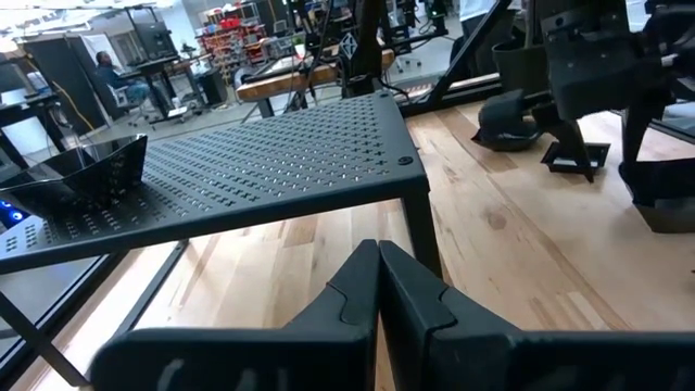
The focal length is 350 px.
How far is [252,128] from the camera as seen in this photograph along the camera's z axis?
0.375m

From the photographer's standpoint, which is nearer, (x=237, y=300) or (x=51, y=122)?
(x=237, y=300)

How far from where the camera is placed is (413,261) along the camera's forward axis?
0.090 m

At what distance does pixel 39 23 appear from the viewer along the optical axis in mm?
3156

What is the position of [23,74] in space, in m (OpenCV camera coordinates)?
(-2.950, -1.127, 3.142)

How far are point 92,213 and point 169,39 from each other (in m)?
3.995

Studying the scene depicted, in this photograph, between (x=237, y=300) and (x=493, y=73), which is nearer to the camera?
(x=237, y=300)

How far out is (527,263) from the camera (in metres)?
0.304

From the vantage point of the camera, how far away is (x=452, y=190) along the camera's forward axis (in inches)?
17.21

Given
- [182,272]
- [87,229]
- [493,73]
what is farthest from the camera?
[493,73]

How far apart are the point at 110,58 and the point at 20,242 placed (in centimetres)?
417.3

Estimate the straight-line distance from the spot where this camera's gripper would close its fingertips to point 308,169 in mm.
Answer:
137

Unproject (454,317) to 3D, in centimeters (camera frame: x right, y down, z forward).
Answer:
(1.8, 2.1, 6.1)

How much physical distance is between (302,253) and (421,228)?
21.3 cm

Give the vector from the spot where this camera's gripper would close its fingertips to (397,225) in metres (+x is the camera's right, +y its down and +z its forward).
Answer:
(0.044, 0.011, 0.292)

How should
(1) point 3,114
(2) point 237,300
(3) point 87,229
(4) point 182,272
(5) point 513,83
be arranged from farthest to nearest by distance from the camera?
(1) point 3,114 → (5) point 513,83 → (4) point 182,272 → (2) point 237,300 → (3) point 87,229

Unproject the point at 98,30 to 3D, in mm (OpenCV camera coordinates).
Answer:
(-2427, -1622, 3346)

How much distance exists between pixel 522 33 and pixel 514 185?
0.410m

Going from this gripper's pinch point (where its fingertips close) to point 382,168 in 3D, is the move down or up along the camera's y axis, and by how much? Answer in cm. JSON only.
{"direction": "up", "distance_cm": 3.7}

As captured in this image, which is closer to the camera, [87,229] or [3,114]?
[87,229]

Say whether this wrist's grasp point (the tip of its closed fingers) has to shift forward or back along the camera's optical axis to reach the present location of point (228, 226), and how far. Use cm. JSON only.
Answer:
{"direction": "forward", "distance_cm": 9.9}

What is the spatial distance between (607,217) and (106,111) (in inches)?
174.65

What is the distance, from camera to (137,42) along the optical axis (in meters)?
3.453

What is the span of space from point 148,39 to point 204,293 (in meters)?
3.936

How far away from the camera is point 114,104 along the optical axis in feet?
12.240

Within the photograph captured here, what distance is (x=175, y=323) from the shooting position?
0.345 meters

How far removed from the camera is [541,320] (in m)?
0.251
